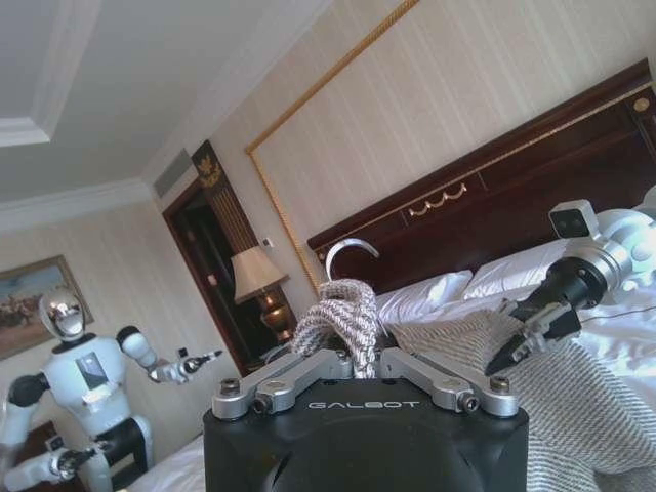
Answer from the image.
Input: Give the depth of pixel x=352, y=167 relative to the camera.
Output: About 245.0 centimetres from the camera.
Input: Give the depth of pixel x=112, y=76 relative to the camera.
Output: About 230.7 centimetres from the camera.
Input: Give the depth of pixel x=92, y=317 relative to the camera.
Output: About 333.9 centimetres from the camera.
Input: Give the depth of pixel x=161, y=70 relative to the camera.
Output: About 247.7 centimetres from the camera.
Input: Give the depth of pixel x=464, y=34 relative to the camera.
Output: About 184.8 centimetres from the camera.
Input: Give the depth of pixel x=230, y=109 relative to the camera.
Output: About 292.5 centimetres from the camera.
